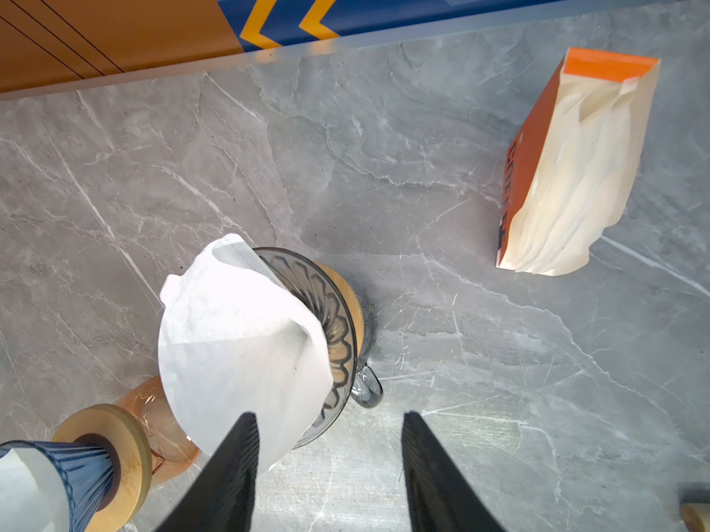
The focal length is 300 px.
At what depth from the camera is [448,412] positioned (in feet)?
1.05

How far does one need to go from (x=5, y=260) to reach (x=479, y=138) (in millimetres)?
659

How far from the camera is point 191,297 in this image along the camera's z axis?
6.21 inches

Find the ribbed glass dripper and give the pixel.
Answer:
[336,322]

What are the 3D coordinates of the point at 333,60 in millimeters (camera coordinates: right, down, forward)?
(-29, -245, 373)

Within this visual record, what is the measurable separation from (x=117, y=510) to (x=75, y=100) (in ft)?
1.66

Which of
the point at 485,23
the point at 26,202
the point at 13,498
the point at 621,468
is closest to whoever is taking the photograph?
the point at 13,498

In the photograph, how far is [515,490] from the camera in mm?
306

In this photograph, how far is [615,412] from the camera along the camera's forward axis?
30.5 cm

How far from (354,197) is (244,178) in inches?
5.63

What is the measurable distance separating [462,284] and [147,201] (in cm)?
40.9

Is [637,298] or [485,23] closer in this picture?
[637,298]

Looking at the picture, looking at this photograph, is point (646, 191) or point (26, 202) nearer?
point (646, 191)

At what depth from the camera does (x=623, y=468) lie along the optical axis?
300mm

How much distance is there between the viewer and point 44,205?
39.8 cm

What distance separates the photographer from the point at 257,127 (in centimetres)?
37.4

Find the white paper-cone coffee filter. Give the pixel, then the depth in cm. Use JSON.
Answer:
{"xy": [242, 349], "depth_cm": 15.3}

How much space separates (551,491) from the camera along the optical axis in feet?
1.00

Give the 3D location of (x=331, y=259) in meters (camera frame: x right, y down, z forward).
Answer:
(-0.030, -0.008, 0.347)
